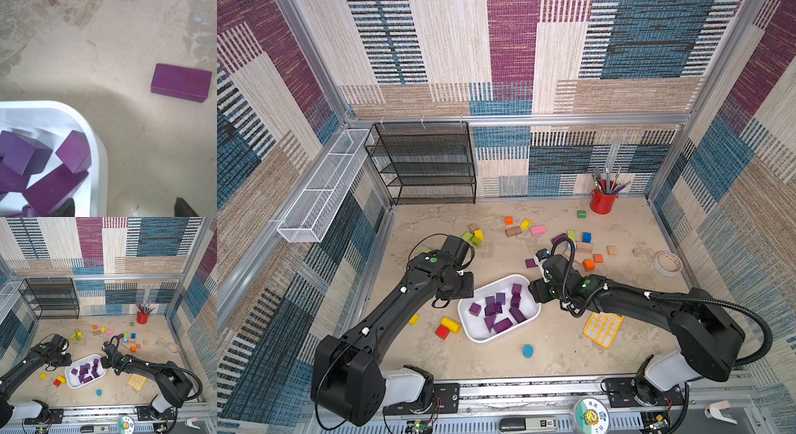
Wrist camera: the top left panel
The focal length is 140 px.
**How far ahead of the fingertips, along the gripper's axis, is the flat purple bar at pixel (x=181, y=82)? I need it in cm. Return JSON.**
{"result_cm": 9.8}

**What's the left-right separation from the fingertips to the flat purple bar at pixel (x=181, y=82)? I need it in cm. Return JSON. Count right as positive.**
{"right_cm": 6.0}

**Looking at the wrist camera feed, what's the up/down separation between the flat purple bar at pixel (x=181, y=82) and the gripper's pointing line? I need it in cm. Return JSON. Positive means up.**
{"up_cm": 5.8}

